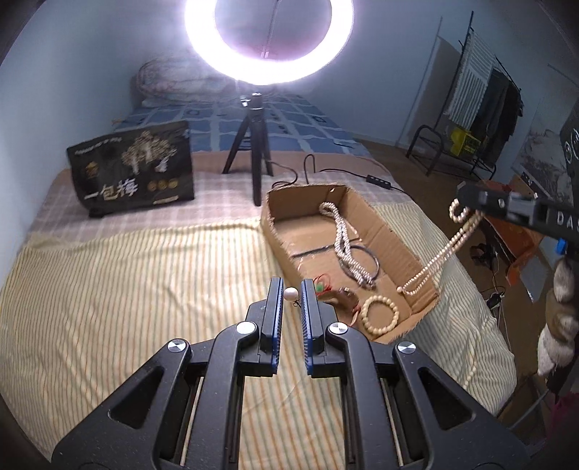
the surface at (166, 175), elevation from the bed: 58 mm
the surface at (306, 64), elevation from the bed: 250 mm
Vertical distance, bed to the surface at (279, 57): 254 mm
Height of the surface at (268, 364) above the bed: 178 mm
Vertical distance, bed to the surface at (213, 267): 0 mm
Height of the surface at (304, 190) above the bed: 54 mm
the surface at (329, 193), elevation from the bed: 47 mm
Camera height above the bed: 258 mm
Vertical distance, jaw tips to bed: 144 mm
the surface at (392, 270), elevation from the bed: 17 mm
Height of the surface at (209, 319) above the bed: 0 mm
